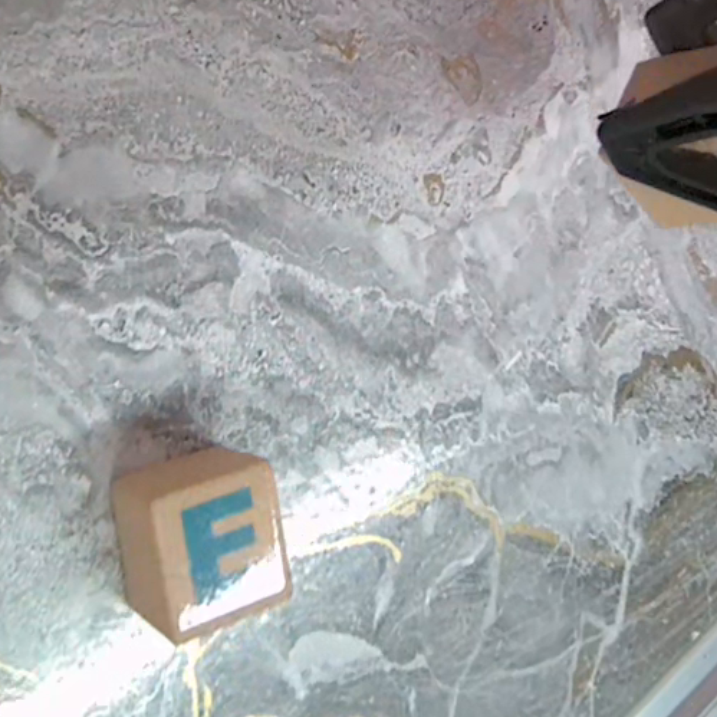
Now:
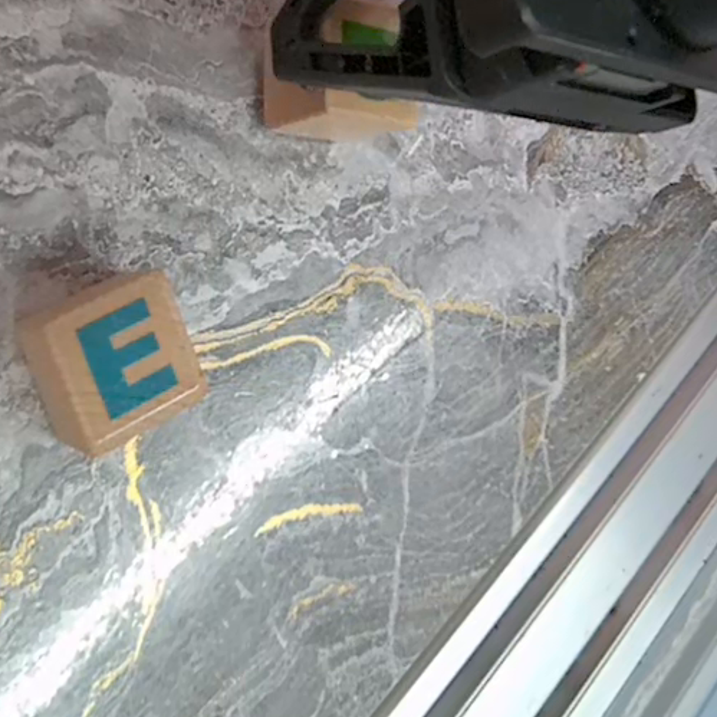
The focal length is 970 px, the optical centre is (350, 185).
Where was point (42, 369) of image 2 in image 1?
[135, 538]
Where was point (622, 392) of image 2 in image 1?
[675, 648]
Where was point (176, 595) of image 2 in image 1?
out of view
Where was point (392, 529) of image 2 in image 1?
out of view
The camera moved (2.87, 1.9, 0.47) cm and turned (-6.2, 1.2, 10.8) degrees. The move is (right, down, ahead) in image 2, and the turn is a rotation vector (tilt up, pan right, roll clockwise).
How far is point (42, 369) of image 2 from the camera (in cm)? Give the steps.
Same point in image 1: (135, 538)
Lens distortion: small, but non-square pixels can throw off triangulation
Depth: about 21.2 cm
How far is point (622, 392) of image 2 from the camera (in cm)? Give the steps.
Same point in image 1: (675, 648)
Lens distortion: small, but non-square pixels can throw off triangulation
Depth: about 32.0 cm
